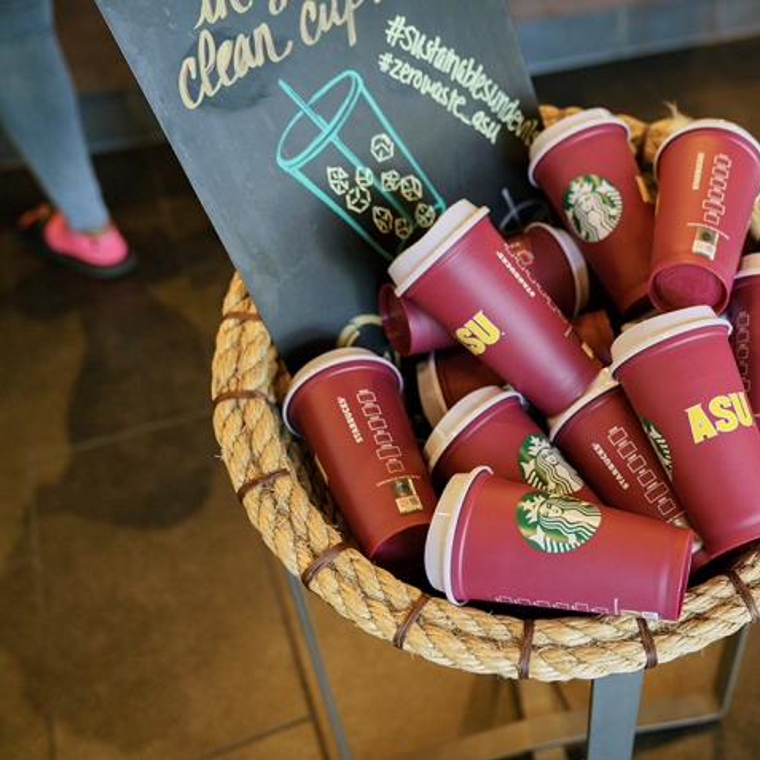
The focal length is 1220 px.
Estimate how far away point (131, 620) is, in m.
1.314
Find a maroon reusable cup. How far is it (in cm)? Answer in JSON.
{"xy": [553, 550], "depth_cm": 78.1}
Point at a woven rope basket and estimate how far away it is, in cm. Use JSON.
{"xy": [518, 639], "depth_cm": 78.6}
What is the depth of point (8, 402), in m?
1.535
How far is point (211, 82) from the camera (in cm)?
83.1
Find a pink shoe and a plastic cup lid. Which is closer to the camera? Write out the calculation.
Pink shoe: pixel (77, 244), depth ≈ 167.0 cm
Plastic cup lid: pixel (446, 531), depth ≈ 78.4 cm
Compare the depths: 78.4 < 167.0
Closer: plastic cup lid
